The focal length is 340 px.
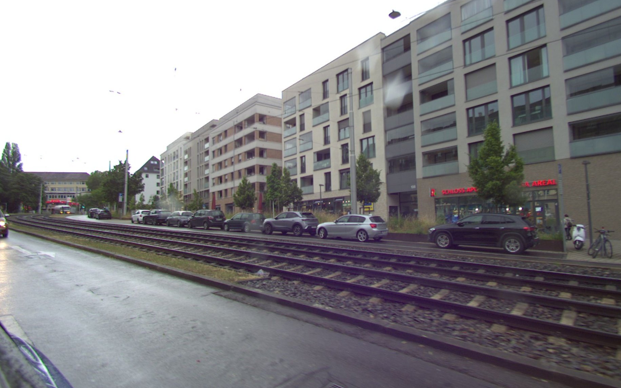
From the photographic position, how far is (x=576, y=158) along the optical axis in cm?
2197

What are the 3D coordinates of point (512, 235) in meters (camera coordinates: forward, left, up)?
(13.64, -8.13, -1.61)

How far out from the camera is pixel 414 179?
31.9 m

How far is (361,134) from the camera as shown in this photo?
37465 mm

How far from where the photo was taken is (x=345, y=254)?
11905 millimetres

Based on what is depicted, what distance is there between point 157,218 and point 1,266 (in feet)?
86.9

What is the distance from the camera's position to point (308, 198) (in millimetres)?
44675

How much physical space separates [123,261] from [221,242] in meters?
5.75

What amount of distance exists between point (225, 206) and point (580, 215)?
5634cm

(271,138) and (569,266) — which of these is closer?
(569,266)

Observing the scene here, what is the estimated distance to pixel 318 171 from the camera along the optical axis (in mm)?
43210

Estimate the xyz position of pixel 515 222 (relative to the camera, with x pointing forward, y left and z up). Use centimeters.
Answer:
(1350, -816, -112)

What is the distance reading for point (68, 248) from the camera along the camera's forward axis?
40.3 ft

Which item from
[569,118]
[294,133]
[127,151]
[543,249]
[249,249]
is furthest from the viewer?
[127,151]

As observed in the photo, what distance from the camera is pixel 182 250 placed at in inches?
509

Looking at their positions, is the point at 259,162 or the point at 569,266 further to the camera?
the point at 259,162

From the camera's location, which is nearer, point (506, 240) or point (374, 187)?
point (506, 240)

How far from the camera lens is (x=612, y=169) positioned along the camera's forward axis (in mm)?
20595

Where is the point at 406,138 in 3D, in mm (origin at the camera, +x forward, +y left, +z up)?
(37737, -10692, 5993)

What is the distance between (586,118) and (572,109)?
99 cm

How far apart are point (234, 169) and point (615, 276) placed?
59.8m

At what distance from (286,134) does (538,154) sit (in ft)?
107

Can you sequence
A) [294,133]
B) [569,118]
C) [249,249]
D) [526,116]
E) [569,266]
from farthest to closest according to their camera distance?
1. [294,133]
2. [526,116]
3. [569,118]
4. [249,249]
5. [569,266]
